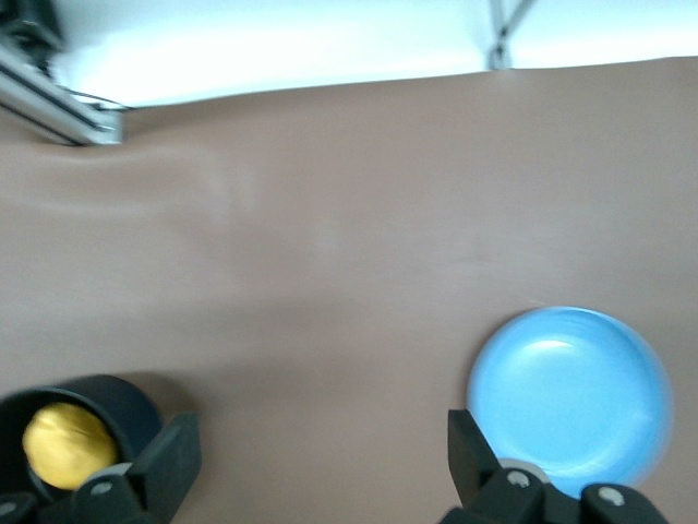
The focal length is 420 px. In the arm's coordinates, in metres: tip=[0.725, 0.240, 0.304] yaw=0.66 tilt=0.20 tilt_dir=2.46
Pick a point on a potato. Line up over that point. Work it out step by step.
Potato: pixel (65, 444)
Going straight down, the gripper lands at: (352, 338)
Offset right in the image ≈ -0.279 m
Offset up in the image ≈ -0.096 m
Image right, in the arm's axes = (cos(yaw), sin(yaw)) = (cos(0.66), sin(0.66)) = (0.790, 0.613)
Image up, in the arm's axes = (-sin(yaw), cos(yaw)) = (-0.613, 0.790)
Move = offset right * image right + offset up * image up = -0.279 * (0.790, 0.613) + (-0.096) * (-0.613, 0.790) = (-0.162, -0.247) m
New position = tip + move = (0.725, 0.240) + (-0.162, -0.247) = (0.563, -0.007) m
Distance to move = sqrt((-0.162)^2 + (-0.247)^2) = 0.295 m
Lined up before moving (within 0.02 m)? 0.295 >= 0.02, so no
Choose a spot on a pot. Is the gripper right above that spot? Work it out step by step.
Pot: pixel (110, 399)
Going straight down, the gripper lands at: (352, 338)
Offset right in the image ≈ -0.234 m
Offset up in the image ≈ -0.051 m
Image right, in the arm's axes = (cos(yaw), sin(yaw)) = (cos(0.66), sin(0.66)) = (0.790, 0.613)
Image up, in the arm's axes = (-sin(yaw), cos(yaw)) = (-0.613, 0.790)
Move = offset right * image right + offset up * image up = -0.234 * (0.790, 0.613) + (-0.051) * (-0.613, 0.790) = (-0.154, -0.184) m
New position = tip + move = (0.725, 0.240) + (-0.154, -0.184) = (0.571, 0.056) m
Distance to move = sqrt((-0.154)^2 + (-0.184)^2) = 0.240 m
Lined up (within 0.02 m)? 0.240 >= 0.02, so no
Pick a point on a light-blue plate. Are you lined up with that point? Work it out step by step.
Light-blue plate: pixel (573, 393)
Going straight down, the gripper lands at: (352, 338)
Offset right in the image ≈ 0.236 m
Offset up in the image ≈ -0.061 m
Image right, in the arm's axes = (cos(yaw), sin(yaw)) = (cos(0.66), sin(0.66)) = (0.790, 0.613)
Image up, in the arm's axes = (-sin(yaw), cos(yaw)) = (-0.613, 0.790)
Move = offset right * image right + offset up * image up = 0.236 * (0.790, 0.613) + (-0.061) * (-0.613, 0.790) = (0.224, 0.096) m
New position = tip + move = (0.725, 0.240) + (0.224, 0.096) = (0.949, 0.336) m
Distance to move = sqrt(0.224^2 + 0.096^2) = 0.244 m
Lined up (within 0.02 m)? 0.244 >= 0.02, so no
